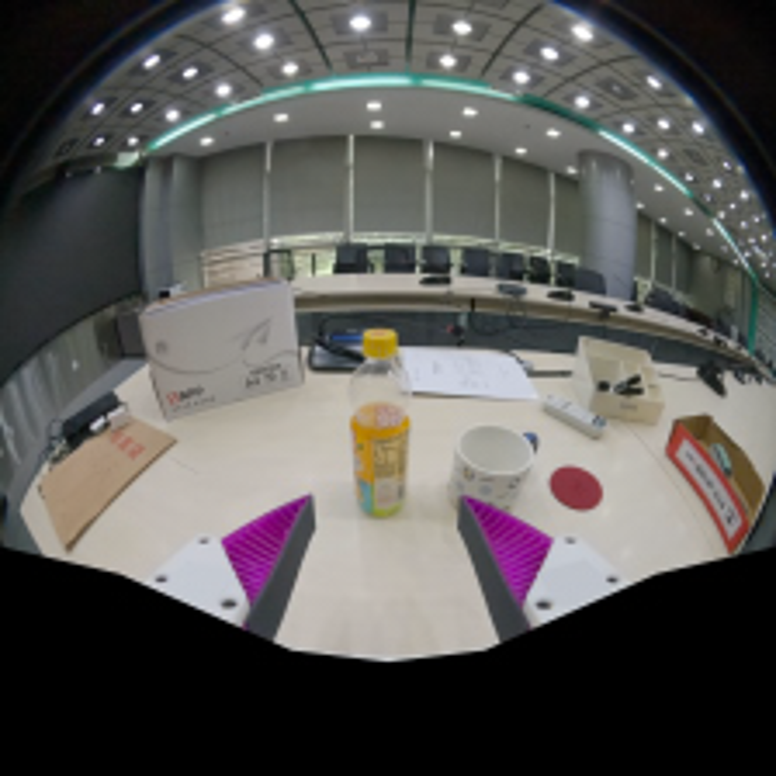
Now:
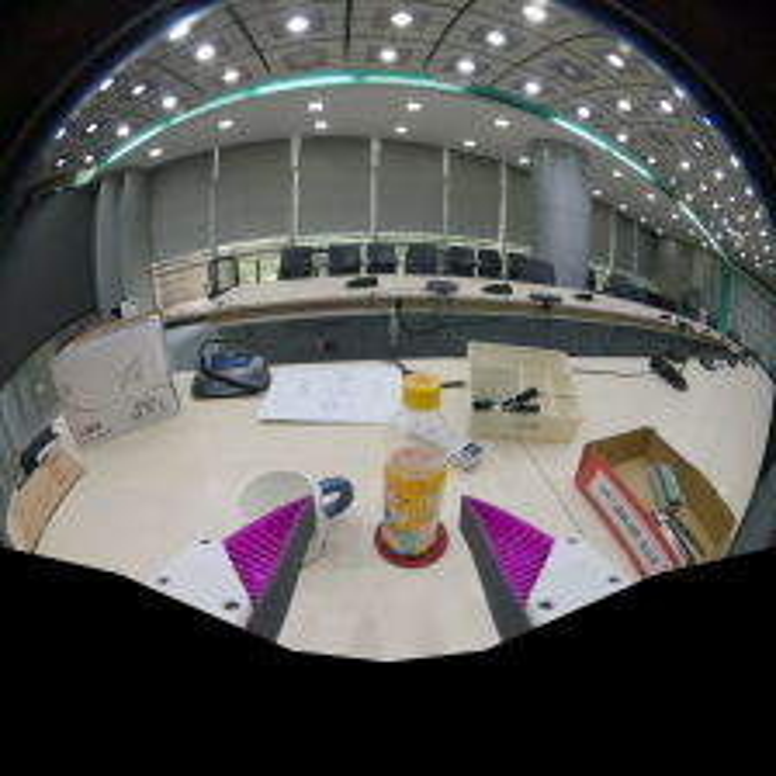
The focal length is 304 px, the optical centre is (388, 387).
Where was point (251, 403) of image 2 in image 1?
[382, 377]
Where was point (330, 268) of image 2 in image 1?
[386, 265]
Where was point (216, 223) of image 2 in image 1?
[270, 215]
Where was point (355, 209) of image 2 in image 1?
[410, 210]
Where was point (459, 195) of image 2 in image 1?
[510, 202]
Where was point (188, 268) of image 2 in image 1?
[240, 258]
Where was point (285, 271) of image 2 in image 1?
[340, 267]
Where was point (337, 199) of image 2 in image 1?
[393, 199]
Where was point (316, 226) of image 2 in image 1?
[372, 225]
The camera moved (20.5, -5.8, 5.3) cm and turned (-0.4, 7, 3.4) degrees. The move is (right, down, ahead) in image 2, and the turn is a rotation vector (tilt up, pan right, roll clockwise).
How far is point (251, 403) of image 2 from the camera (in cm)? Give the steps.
Match in image 1: (382, 377)
Lens distortion: too large to triangulate
Depth by eye ≈ 61.3 cm
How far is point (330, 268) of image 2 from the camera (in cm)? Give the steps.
Match in image 1: (386, 265)
Lens distortion: too large to triangulate
Depth by eye ≈ 446.0 cm
